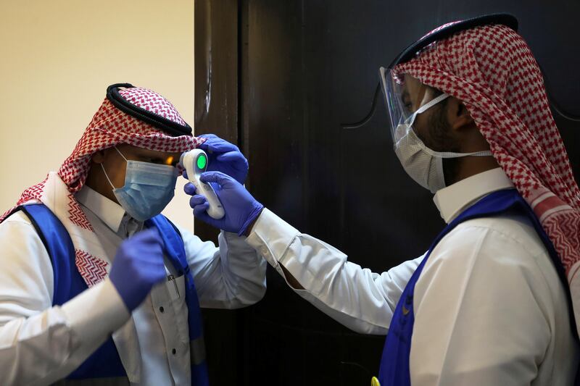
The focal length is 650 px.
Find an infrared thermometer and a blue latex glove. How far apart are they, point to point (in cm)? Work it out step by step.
Infrared thermometer: at (201, 188), depth ≈ 128.7 cm
Blue latex glove: at (138, 266), depth ≈ 95.2 cm
Difference in the image plane ≈ 12.6 cm
Depth difference = 128.7 − 95.2 = 33.5 cm
Straight-line distance = √(difference in the image plane² + depth difference²) = √(12.6² + 33.5²) = 35.8 cm
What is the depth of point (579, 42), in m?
1.385
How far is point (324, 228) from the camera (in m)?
1.594
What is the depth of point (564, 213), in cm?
94.8
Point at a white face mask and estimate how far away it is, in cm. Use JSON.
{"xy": [423, 154], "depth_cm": 110.5}
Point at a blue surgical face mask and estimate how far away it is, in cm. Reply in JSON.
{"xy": [145, 188], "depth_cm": 124.6}
